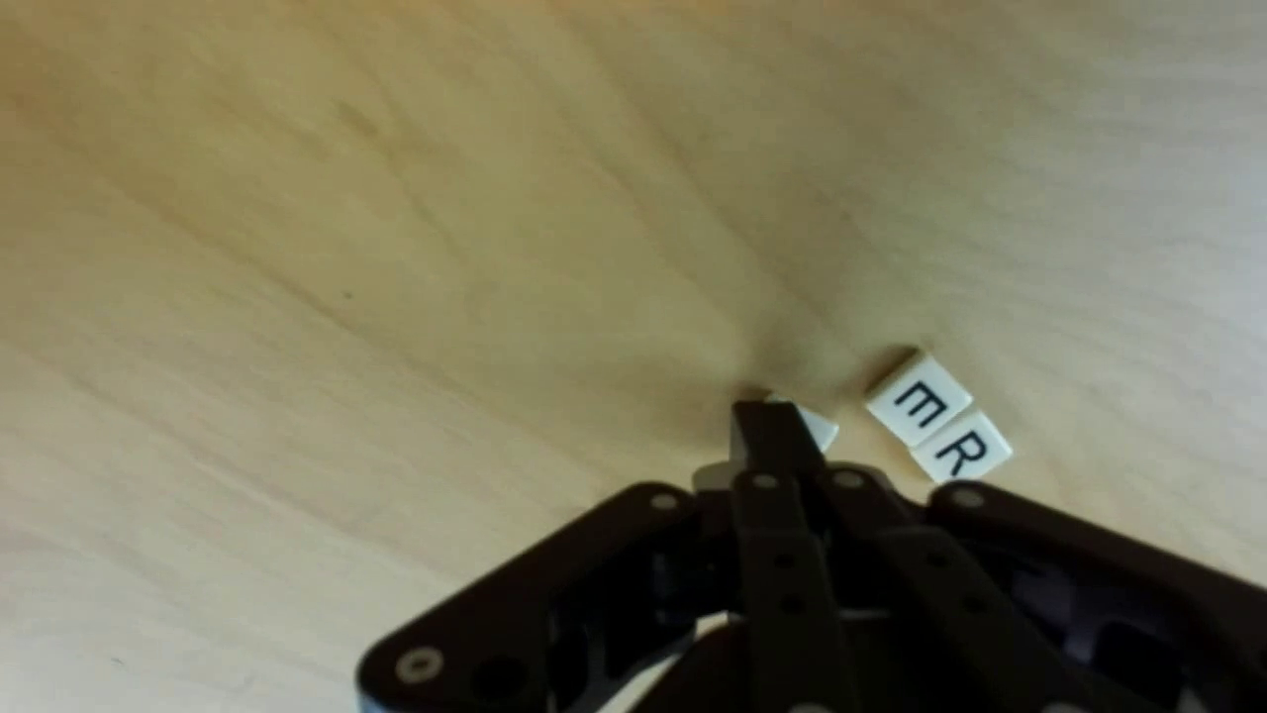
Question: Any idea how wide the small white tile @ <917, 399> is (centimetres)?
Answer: 1.9 centimetres

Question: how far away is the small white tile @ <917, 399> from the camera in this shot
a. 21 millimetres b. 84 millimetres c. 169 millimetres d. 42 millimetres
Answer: c

